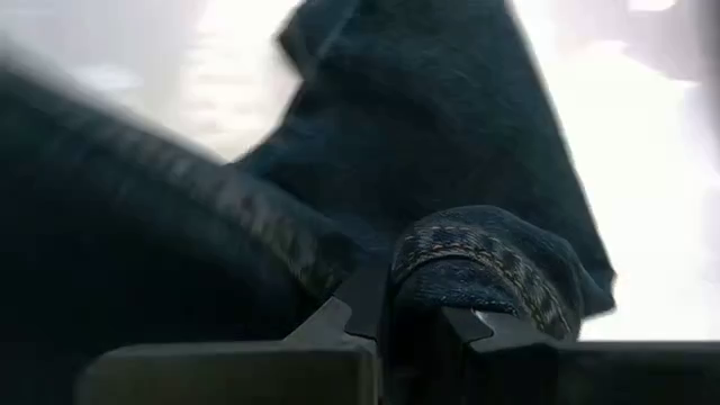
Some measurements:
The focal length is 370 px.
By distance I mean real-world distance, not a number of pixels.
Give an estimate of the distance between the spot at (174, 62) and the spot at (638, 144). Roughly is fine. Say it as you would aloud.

two hundred ninety-one millimetres

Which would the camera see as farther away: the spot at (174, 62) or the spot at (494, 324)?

the spot at (174, 62)

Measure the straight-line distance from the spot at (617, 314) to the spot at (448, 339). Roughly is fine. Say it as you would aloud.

two hundred nine millimetres

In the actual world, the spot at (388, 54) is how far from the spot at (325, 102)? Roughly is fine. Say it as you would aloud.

forty-six millimetres

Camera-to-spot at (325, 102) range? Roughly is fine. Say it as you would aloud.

two hundred seven millimetres

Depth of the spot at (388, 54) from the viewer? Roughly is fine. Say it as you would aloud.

two hundred nine millimetres

